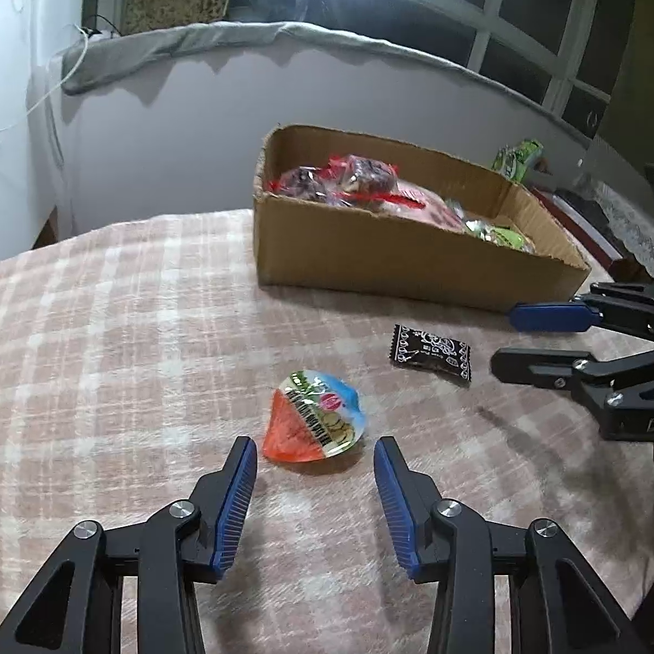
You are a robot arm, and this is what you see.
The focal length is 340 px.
width of the jelly cup ... 4 cm
viewer distance to the jelly cup ... 14 cm
the checked cloth at (77, 378) to the jelly cup at (315, 419) straight line ... 13 cm
